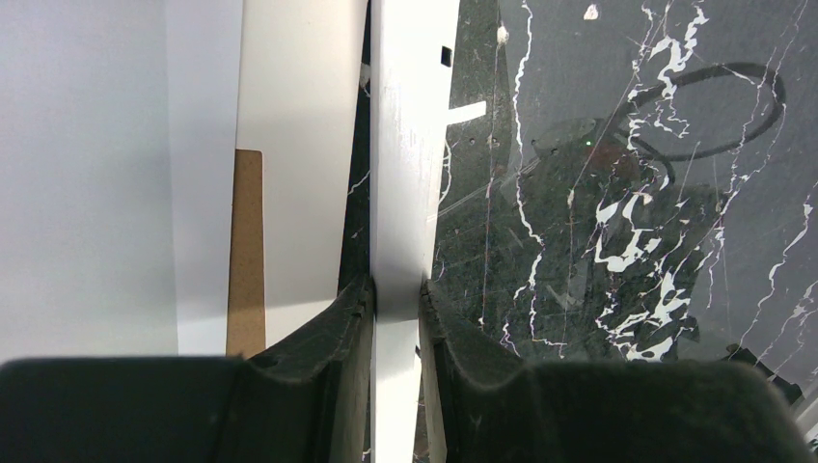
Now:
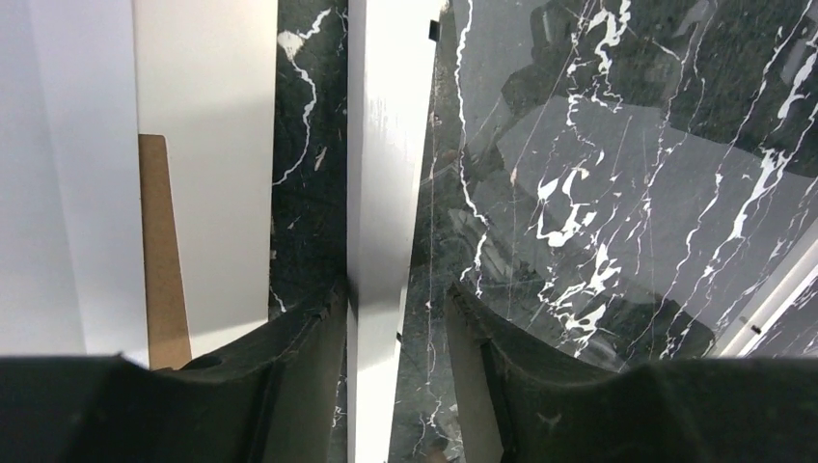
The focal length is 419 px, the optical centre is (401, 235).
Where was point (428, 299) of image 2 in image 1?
[481, 315]
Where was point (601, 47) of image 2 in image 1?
[664, 73]
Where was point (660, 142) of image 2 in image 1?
[733, 168]
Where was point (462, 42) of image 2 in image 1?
[521, 71]
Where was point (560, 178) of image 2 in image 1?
[621, 202]
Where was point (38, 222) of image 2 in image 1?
[151, 219]
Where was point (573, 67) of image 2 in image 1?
[634, 92]
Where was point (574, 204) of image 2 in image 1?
[636, 229]
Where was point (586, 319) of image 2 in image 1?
[650, 352]
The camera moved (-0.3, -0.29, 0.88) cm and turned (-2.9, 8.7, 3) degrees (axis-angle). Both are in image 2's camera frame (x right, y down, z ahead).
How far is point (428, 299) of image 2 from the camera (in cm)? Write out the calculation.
Match in image 1: (481, 315)
Lens distortion: small
With the camera's turn undone = (481, 315) rotated by (2.9, -8.7, -3) degrees = (419, 289)
Parallax in y = 289 − 299 = -10 px
Pixels from centre = 289 − 235 = 54 px
Depth = (focal length × move down − pixels from centre × move ahead) ÷ parallax = (419 × (-0.29) − 54 × 0.88) ÷ (-10) = (-121.51 − 47.52) ÷ (-10) = -169.03 ÷ (-10) = 16.9 cm
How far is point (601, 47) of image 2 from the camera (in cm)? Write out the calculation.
Match in image 1: (664, 73)
Lens distortion: small
With the camera's turn undone = (664, 73) rotated by (2.9, -8.7, -3) degrees = (578, 50)
Parallax in x = 578 − 601 = -23 px
Pixels from centre = 578 − 401 = 177 px
Depth = (focal length × move right − pixels from centre × move ahead) ÷ parallax = (419 × (-0.3) − 177 × 0.88) ÷ (-23) = (-125.7 − 155.76) ÷ (-23) = -281.46 ÷ (-23) = 12.2 cm
